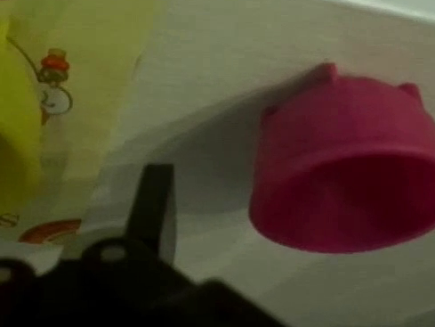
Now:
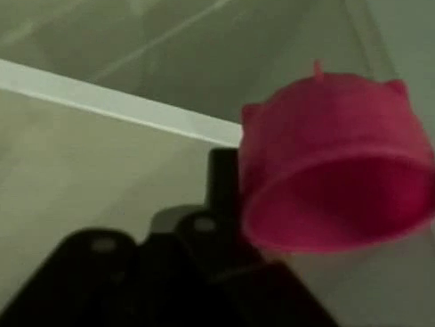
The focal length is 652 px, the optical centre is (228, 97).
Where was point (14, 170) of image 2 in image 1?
hidden
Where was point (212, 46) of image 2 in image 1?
out of view
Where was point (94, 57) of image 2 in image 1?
out of view
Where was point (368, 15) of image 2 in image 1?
out of view
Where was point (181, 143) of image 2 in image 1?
out of view
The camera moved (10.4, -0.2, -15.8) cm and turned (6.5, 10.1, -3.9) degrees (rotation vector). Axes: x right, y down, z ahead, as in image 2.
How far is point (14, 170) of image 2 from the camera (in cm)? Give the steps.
In image 1: hidden, so can't triangulate
Estimated depth ~ 36.6 cm
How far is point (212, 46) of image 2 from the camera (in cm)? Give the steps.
In image 1: out of view, so can't triangulate
Estimated depth ~ 69.3 cm
